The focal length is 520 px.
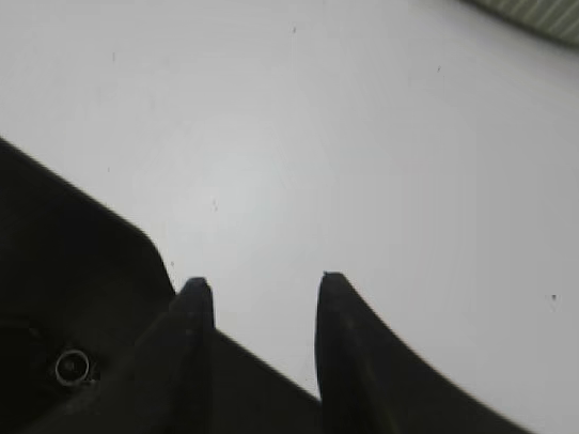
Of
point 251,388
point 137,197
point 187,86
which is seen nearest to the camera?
point 251,388

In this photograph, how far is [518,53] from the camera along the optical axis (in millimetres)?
403

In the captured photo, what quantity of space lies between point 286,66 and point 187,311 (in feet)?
1.01

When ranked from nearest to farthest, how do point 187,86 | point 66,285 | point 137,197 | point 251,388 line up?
point 251,388 < point 137,197 < point 187,86 < point 66,285

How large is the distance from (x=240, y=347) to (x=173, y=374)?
0.775ft

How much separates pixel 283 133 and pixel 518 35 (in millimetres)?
204

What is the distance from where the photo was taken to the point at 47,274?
99.5 centimetres

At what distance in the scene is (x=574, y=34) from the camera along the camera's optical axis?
0.40 m

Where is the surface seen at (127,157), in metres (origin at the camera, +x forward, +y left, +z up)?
(0.340, 0.106, 0.039)

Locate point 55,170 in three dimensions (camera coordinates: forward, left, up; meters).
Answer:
(0.333, 0.150, 0.030)

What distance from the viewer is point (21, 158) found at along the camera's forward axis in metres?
0.34

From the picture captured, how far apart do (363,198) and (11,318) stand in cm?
85.5

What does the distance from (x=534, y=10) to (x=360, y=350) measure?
0.39 metres

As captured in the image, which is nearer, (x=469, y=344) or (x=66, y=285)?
(x=469, y=344)

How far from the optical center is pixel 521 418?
305mm

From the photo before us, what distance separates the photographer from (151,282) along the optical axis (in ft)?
1.03

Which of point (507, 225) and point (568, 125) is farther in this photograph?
point (568, 125)

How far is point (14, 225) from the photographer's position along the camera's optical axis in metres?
1.02

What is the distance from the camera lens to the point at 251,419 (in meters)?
0.30

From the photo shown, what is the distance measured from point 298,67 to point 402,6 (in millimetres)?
102

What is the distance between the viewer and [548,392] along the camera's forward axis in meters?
0.31

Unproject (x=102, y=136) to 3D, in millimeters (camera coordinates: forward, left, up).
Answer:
(344, 124, 53)
